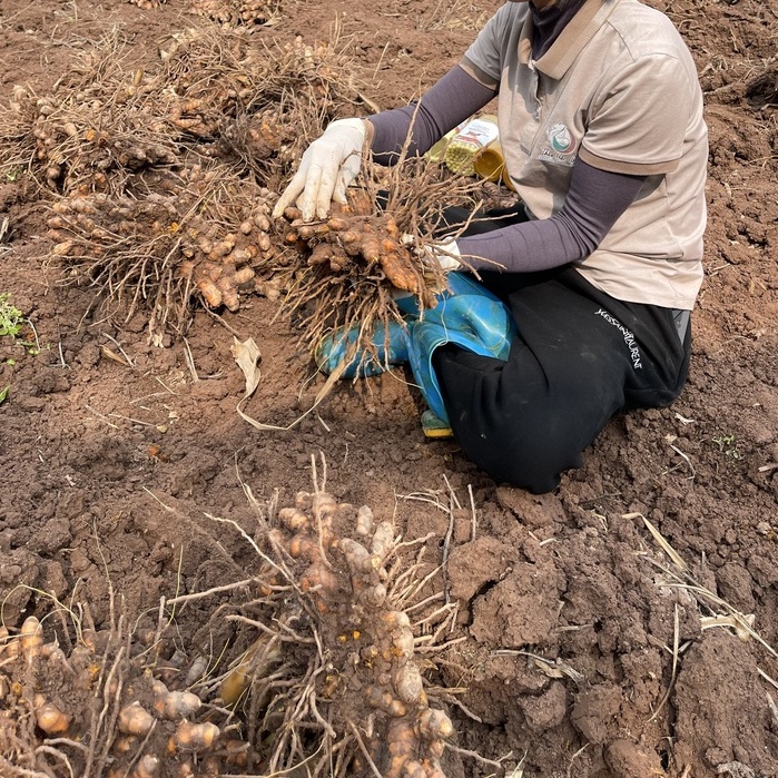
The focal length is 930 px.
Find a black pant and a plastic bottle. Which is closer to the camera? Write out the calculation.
Black pant: pixel (558, 374), depth ≈ 139.5 cm
Plastic bottle: pixel (471, 144), depth ≈ 189.9 cm
Compare the depths: 139.5 < 189.9
Answer: black pant
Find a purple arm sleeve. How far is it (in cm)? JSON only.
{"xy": [561, 227], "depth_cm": 139.2}
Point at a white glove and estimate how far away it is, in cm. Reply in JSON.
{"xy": [325, 170], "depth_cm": 145.1}
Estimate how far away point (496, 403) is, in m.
1.411
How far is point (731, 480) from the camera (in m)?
1.452
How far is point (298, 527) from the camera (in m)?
1.165
